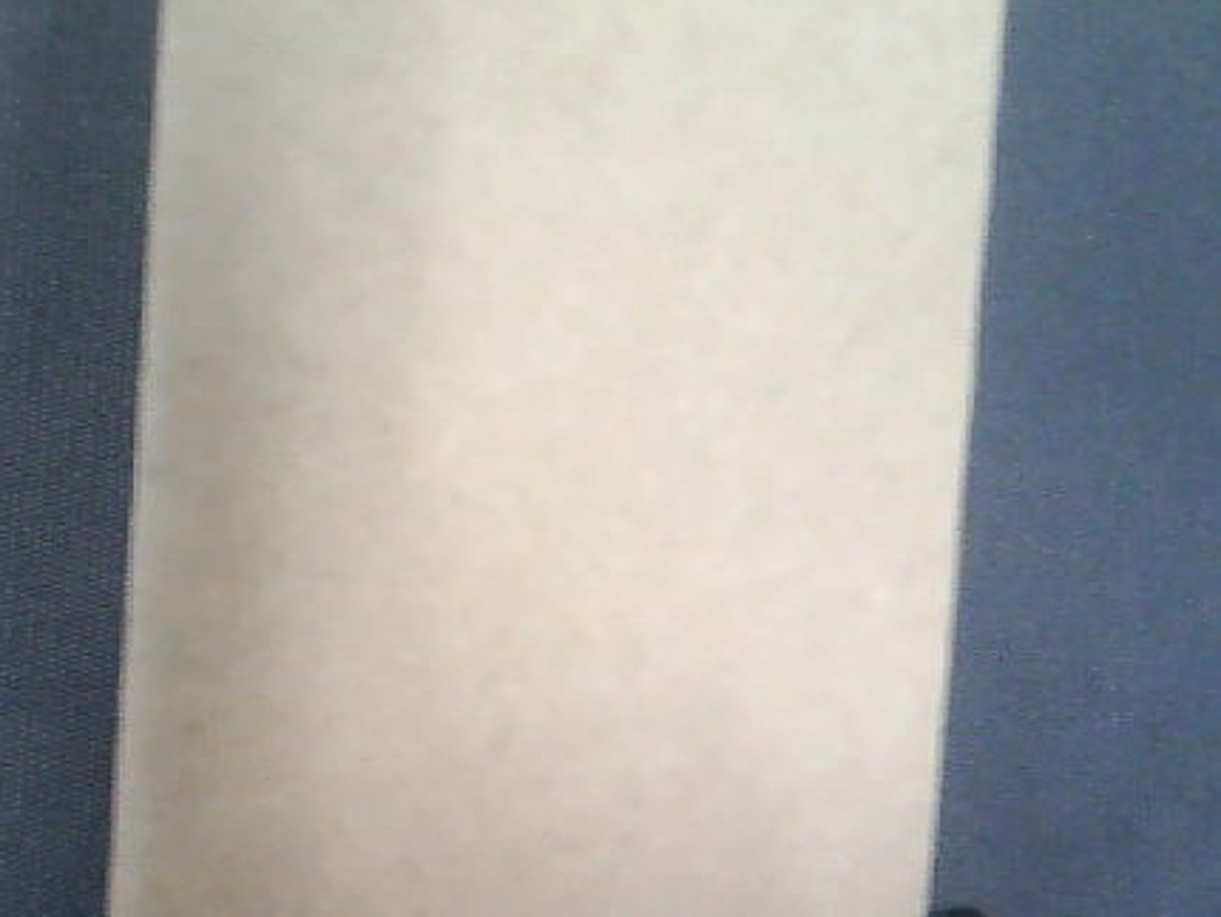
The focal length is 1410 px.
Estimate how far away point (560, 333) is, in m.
0.085
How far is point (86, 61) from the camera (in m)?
0.322
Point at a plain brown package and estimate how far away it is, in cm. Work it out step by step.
Pixel: (563, 296)
Edges: (129, 632), (940, 679)
Apparent size = √((940 - 129)² + (679 - 632)²) = 812 px
Physical size ≈ 4.9 cm
Depth = focal length · physical size / apparent size = 1410 · 4.9 / 812 = 8.5 cm
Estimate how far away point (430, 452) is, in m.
0.085
